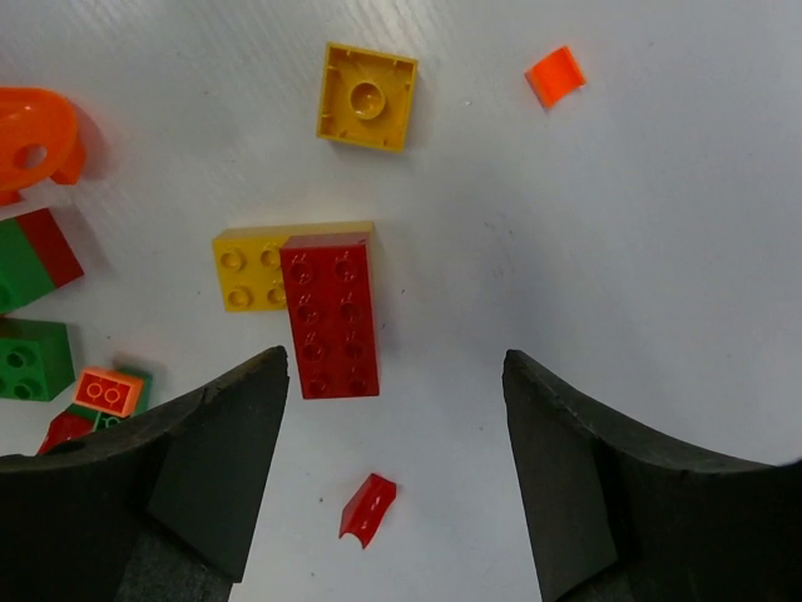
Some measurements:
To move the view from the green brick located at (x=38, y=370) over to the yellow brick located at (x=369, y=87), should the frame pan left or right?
Right.
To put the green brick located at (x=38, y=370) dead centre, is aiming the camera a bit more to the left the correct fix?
Yes.
